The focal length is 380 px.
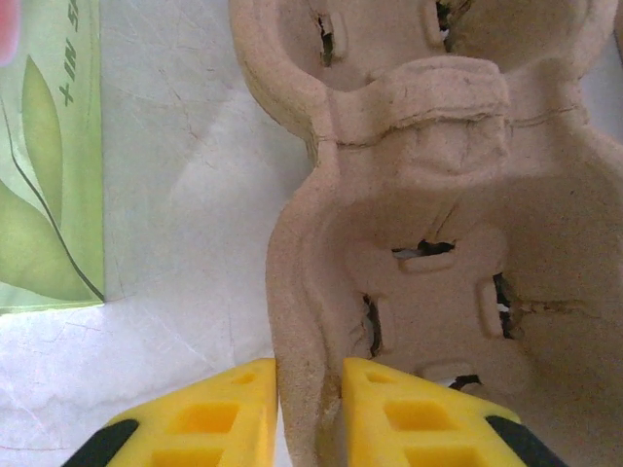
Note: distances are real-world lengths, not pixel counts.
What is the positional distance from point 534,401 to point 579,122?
0.266 ft

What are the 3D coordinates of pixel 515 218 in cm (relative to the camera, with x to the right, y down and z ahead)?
(6.1, -0.5, 11.1)

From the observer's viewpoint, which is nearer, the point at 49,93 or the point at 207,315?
the point at 49,93

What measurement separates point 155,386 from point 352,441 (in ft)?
0.32

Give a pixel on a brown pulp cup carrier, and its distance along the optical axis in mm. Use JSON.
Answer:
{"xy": [437, 224], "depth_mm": 116}

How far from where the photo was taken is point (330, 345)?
9.6cm

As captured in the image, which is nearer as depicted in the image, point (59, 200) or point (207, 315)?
point (59, 200)

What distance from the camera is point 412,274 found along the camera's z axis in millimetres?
129

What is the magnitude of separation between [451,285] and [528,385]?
0.123 ft

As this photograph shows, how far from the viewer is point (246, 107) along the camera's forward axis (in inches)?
6.28

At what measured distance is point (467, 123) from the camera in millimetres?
96

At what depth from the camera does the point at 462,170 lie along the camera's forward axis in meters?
0.10

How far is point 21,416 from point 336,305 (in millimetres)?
131

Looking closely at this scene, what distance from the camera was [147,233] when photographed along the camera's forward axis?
15.2 cm

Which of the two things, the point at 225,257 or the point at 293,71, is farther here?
the point at 225,257

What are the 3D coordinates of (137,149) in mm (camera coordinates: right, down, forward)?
(-69, -35, 156)

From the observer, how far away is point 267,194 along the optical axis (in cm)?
15.5

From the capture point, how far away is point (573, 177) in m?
0.10
